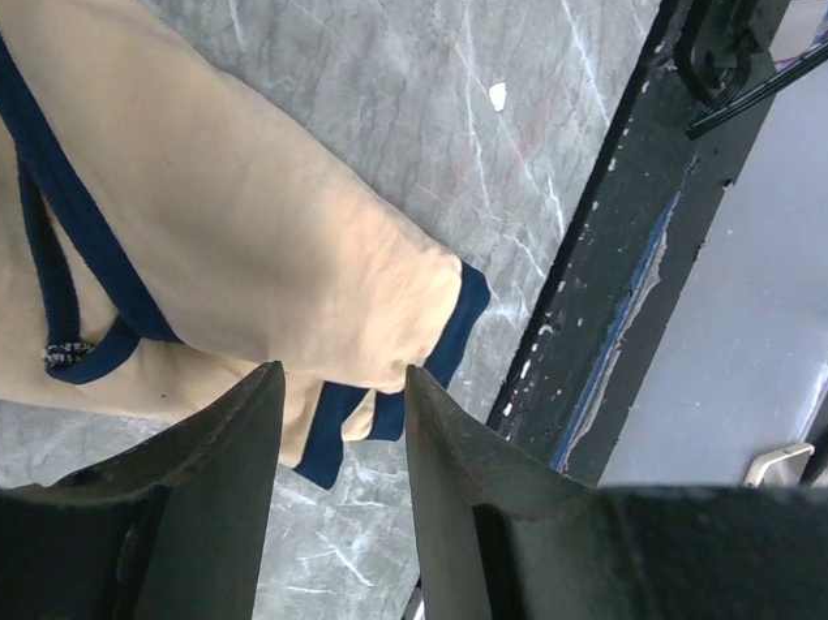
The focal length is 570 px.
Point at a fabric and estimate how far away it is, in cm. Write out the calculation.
Pixel: (251, 262)
Edge pixels: (88, 410), (178, 36)
Apparent size = sqrt((178 - 88)^2 + (410 - 36)^2) = 385 px
Physical size: about 9.3 cm
Depth = focal length * physical size / apparent size = 570 * 9.3 / 385 = 13.8 cm
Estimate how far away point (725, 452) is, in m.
0.476
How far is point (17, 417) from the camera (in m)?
0.147
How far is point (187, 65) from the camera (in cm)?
13.0
